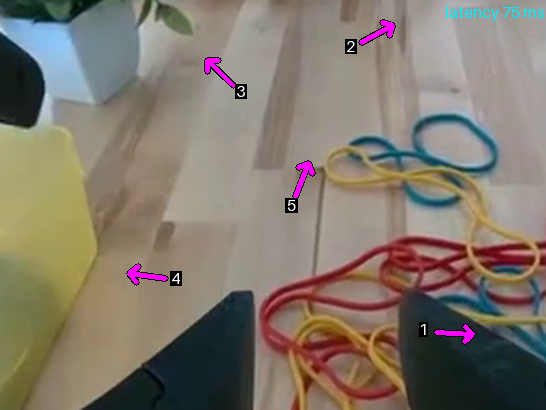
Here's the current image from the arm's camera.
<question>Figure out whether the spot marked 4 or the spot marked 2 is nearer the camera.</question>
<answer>spot marked 4</answer>
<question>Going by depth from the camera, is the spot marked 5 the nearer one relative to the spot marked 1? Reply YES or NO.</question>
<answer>NO</answer>
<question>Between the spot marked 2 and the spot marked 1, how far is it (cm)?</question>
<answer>41.3</answer>
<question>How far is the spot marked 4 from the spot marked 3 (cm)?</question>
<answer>21.4</answer>
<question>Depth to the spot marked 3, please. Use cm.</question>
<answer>46.0</answer>
